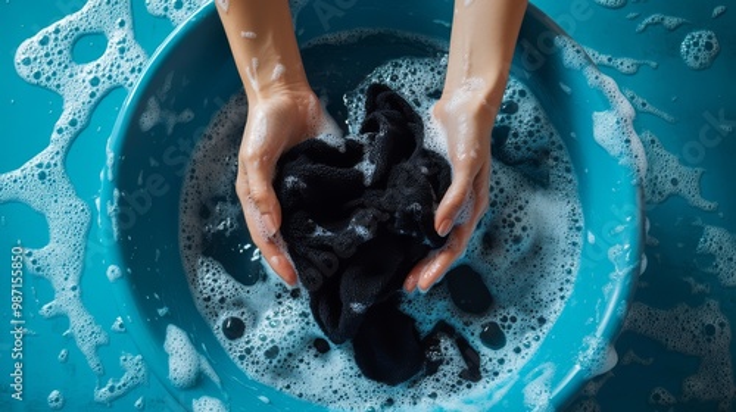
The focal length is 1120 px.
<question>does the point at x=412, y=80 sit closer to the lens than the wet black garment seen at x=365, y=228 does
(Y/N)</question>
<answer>N</answer>
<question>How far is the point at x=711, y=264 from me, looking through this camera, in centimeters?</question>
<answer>~117.9 centimeters</answer>
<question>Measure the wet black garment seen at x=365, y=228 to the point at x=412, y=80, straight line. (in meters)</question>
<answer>~0.243 meters</answer>
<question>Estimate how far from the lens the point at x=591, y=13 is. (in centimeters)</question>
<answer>~120.7 centimeters</answer>
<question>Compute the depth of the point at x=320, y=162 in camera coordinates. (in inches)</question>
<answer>~42.7 inches</answer>
